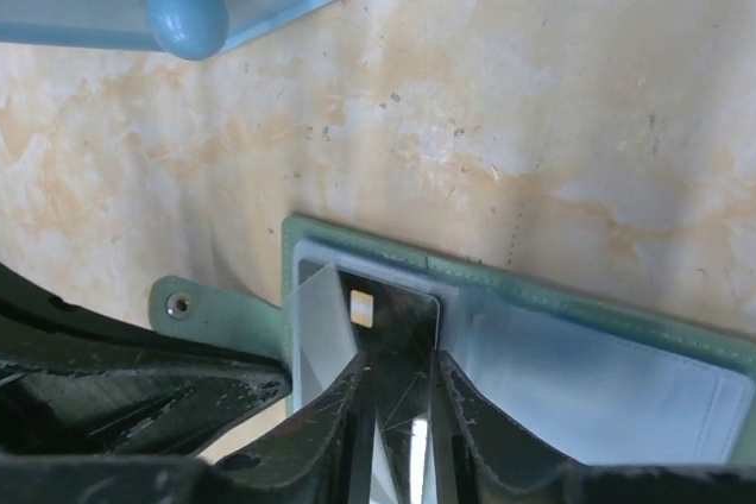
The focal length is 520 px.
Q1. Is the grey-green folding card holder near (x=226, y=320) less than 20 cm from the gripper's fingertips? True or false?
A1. true

